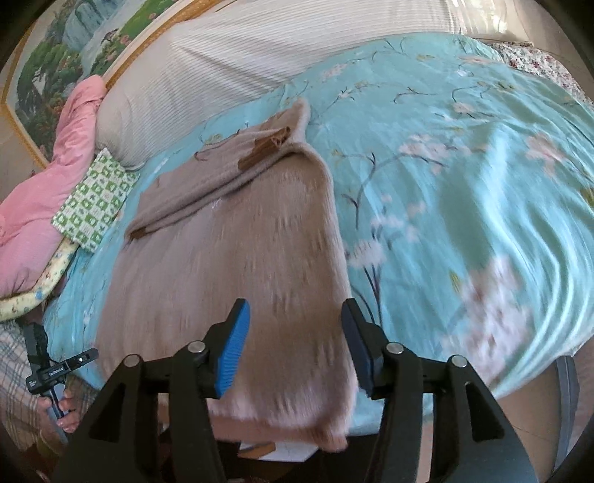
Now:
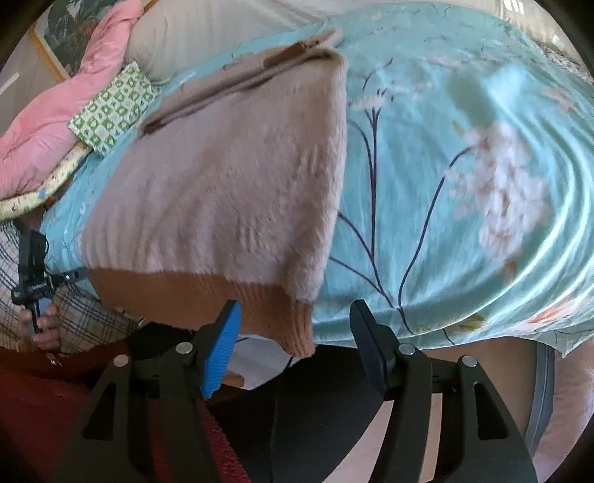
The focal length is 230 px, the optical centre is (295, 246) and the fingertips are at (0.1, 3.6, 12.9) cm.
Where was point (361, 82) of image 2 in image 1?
[351, 211]
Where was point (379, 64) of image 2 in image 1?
[363, 171]
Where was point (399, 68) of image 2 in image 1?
[385, 178]
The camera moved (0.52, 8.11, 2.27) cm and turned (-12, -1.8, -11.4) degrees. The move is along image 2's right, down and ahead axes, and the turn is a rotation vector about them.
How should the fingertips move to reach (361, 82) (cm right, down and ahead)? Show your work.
Match in image 1: (351, 211)
Lens distortion: too large to triangulate
Depth by eye: about 14.6 cm
Right of the camera: about 5.4 cm
Down from the camera: about -13.4 cm
Offset = (right, down, depth) - fingertips = (5.4, -13.4, 14.6) - (0.1, 3.6, 12.9) = (5.3, -17.0, 1.7) cm
Between the fingers? no
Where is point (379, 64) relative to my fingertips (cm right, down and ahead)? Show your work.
Match in image 1: (363, 171)
Lens distortion: too large to triangulate
Depth by eye: about 15.8 cm
Right of the camera: about 8.1 cm
Down from the camera: about -17.6 cm
Offset = (right, down, depth) - fingertips = (8.1, -17.6, 15.8) - (0.1, 3.6, 12.9) = (8.0, -21.2, 2.9) cm
Between the fingers? no
